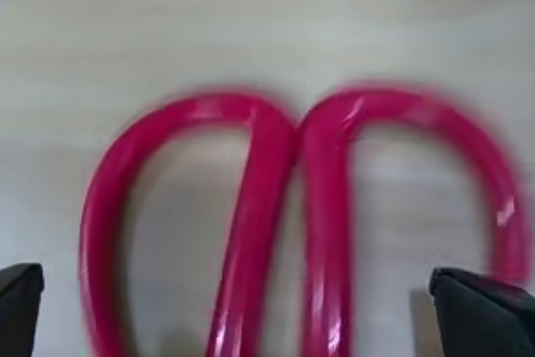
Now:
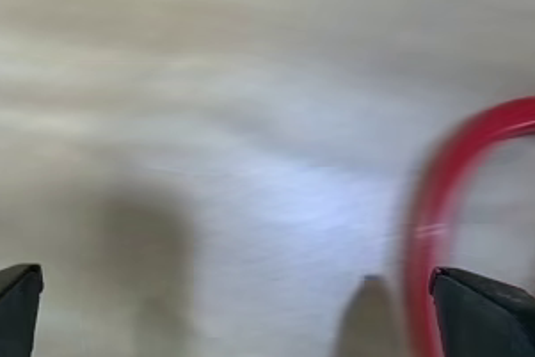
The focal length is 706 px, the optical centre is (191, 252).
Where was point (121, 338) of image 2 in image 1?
out of view
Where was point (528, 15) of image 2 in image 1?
out of view
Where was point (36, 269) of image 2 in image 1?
on the gripper
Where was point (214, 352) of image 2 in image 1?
out of view
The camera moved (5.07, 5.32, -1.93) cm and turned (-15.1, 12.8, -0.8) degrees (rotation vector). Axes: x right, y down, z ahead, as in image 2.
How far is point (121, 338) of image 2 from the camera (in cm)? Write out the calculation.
Same point in image 1: out of view, so can't triangulate
Depth by eye ≈ 15.2 cm
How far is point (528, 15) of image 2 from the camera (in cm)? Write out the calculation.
Same point in image 1: out of view, so can't triangulate
Depth by eye ≈ 15.3 cm
